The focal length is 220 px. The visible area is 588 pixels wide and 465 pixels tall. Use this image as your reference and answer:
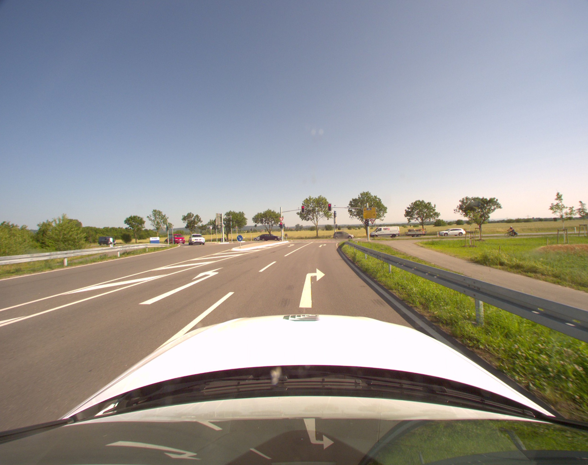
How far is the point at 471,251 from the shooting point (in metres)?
20.8

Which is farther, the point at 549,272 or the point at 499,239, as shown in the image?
the point at 499,239

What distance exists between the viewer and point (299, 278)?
7.39 metres

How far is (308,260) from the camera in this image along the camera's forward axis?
12159 mm

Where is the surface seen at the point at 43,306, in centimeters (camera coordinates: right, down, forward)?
(-550, 160, 475)

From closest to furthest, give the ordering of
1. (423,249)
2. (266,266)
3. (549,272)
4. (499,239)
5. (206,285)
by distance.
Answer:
(206,285), (266,266), (549,272), (423,249), (499,239)

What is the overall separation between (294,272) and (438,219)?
63.0 metres

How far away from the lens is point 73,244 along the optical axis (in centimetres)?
3081

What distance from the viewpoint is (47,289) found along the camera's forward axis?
6248 mm

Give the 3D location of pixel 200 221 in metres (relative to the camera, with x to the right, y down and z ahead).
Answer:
(-33.43, -3.29, 75.61)

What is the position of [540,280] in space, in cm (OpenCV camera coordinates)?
(1248, 251, 1132)

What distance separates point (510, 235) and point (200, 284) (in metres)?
49.1

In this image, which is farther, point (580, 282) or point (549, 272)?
point (549, 272)

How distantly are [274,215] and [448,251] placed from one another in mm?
49607

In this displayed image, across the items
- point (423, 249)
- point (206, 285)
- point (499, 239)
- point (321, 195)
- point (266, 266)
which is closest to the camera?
point (206, 285)

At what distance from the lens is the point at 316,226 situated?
63.8 meters

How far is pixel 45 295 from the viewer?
5735mm

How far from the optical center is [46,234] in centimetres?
3251

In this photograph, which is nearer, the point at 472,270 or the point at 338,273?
the point at 338,273

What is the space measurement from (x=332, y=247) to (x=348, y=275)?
1507cm

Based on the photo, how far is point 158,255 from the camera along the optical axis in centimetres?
1601

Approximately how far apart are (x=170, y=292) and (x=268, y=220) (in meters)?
65.3

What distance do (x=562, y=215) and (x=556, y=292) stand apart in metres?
23.1
